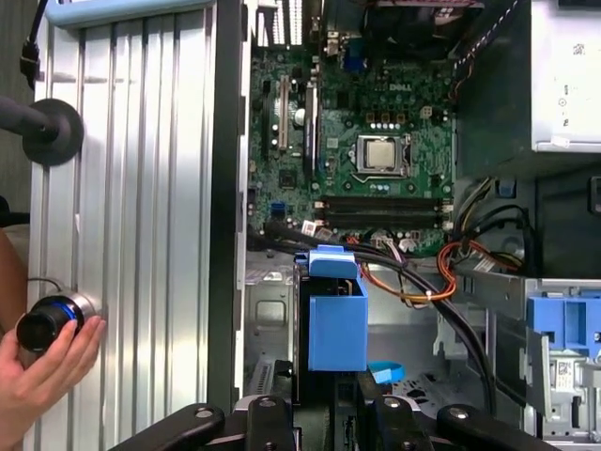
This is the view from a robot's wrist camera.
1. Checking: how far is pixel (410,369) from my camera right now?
That's 45.0 centimetres.
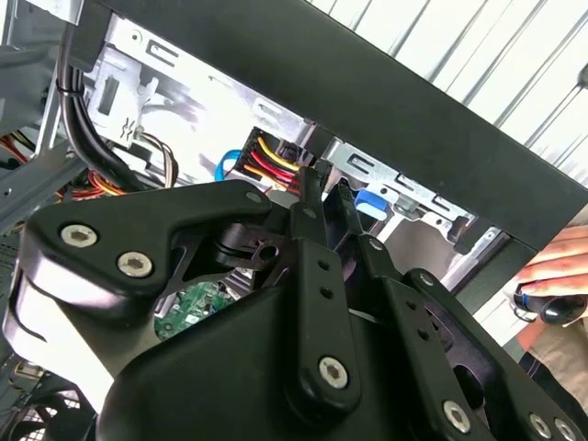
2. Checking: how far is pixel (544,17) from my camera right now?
That's 28.6 centimetres.
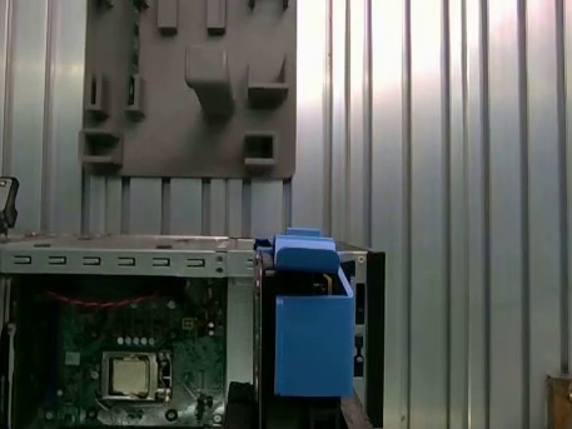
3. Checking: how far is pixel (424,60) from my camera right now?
That's 50.0 centimetres.
